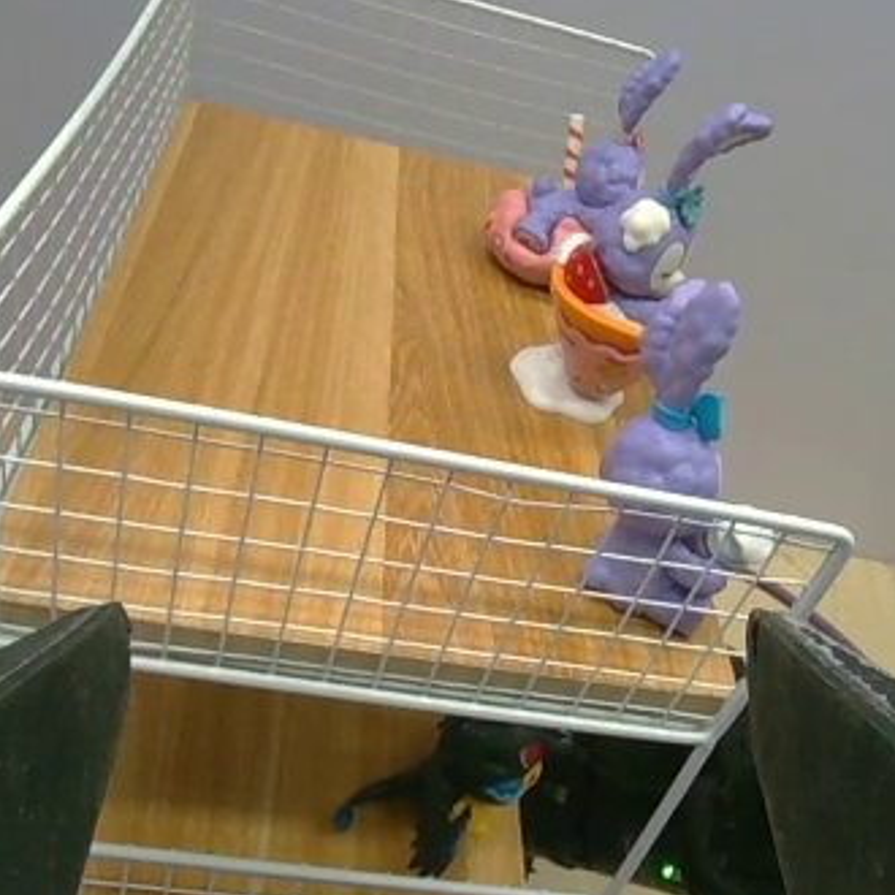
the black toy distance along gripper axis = 92 millimetres
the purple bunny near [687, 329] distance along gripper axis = 109 millimetres
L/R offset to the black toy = Right: 6 millimetres
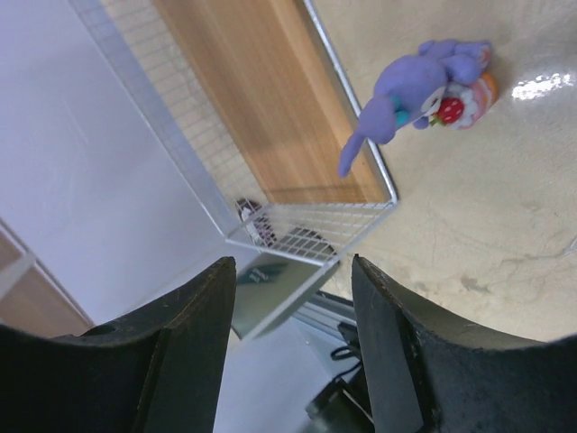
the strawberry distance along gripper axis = 68 millimetres
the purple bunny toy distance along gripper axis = 61 millimetres
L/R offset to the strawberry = Right: 76 millimetres
